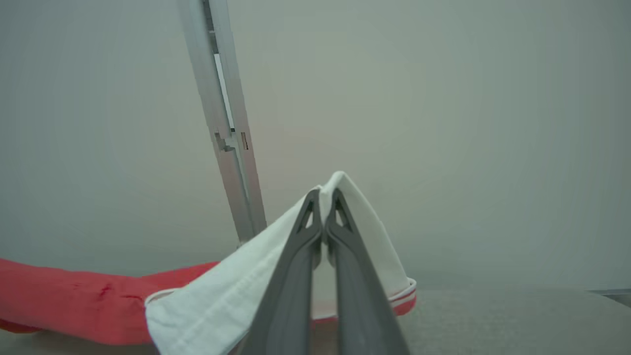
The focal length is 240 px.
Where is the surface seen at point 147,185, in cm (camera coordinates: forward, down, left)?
(52.9, 2.0, 36.9)

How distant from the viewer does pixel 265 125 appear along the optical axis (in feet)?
1.52

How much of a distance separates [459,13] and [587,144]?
0.34 metres

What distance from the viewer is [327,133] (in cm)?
45.8

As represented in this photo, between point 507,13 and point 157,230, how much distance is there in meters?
0.80

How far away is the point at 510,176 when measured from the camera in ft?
1.51

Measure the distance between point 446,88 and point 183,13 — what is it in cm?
46.5

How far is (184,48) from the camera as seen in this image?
42.3 cm

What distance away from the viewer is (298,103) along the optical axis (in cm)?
44.2

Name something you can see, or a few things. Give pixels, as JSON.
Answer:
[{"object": "white sleeve", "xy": [221, 301]}]

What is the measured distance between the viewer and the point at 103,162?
1.698 ft

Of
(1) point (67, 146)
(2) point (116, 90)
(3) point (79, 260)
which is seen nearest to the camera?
(2) point (116, 90)

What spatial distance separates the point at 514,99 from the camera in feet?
1.35

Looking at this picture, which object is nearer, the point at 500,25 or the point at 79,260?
the point at 500,25

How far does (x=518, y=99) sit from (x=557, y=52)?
9.1 cm

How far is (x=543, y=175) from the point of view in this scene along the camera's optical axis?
455 mm

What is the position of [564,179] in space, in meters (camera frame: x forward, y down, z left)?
(0.454, 0.005, -0.483)
